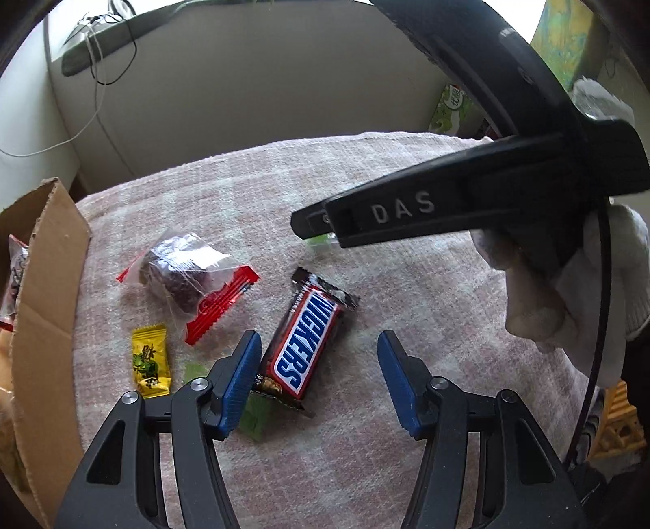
Input: Which of these is closer to the viewer: pixel (443, 331) or pixel (226, 309)?
1: pixel (443, 331) 2: pixel (226, 309)
Output: 2
Input: Where along the depth axis is pixel (367, 72), counting from the camera?
1: 101 centimetres 2: 51 centimetres
Output: 2
Input: How far off is pixel (226, 309) from pixel (247, 277)?
1: 2 centimetres 2: 4 centimetres
Output: 1
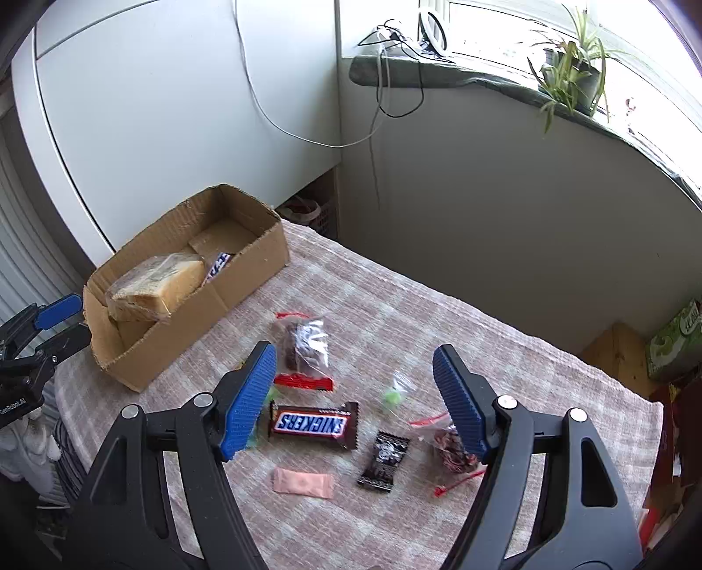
Input: Which of these is closer to the viewer: pixel (460, 446) or pixel (469, 343)?
1: pixel (469, 343) 2: pixel (460, 446)
Output: 2
Input: Where along the depth axis is pixel (507, 242), counting from the camera?
1: 235 centimetres 2: 58 centimetres 3: 474 centimetres 4: 117 centimetres
Output: 2
Input: How far off is pixel (469, 343) from pixel (507, 242)?
1: 45 centimetres 2: 66 centimetres
Output: 1
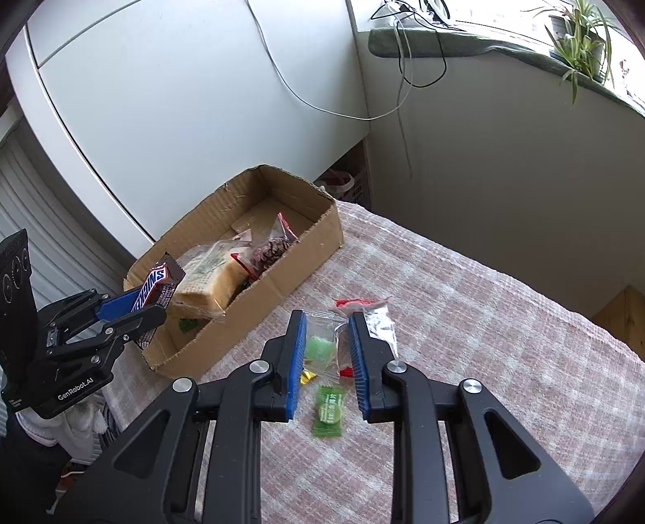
Input: Which of these is closer to the viewer: pixel (326, 321) or pixel (390, 300)?
1: pixel (326, 321) 2: pixel (390, 300)
Output: 1
Input: Where along the depth axis is pixel (508, 281), counting from the camera?
1: 22 centimetres 2: 12 centimetres
Output: 1
Input: How far off is pixel (325, 176) from pixel (350, 265)?
1: 118 centimetres 2: 249 centimetres 3: 56 centimetres
Output: 3
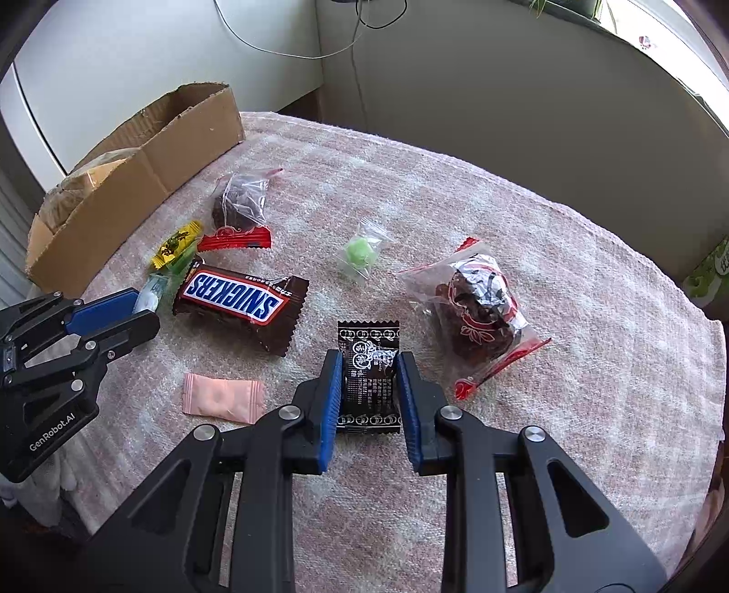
Input: Which of these is closer to the viewer: pixel (420, 520) or pixel (586, 351)?
1: pixel (586, 351) 2: pixel (420, 520)
Output: 2
Input: Where along the depth axis is pixel (238, 278), counting from the camera?
1: 27 centimetres 2: 13 centimetres 3: 56 centimetres
Output: 2
Input: How far off is pixel (238, 278) from pixel (209, 446)?
1: 4 centimetres 2: 9 centimetres 3: 3 centimetres 4: 6 centimetres
Output: 2
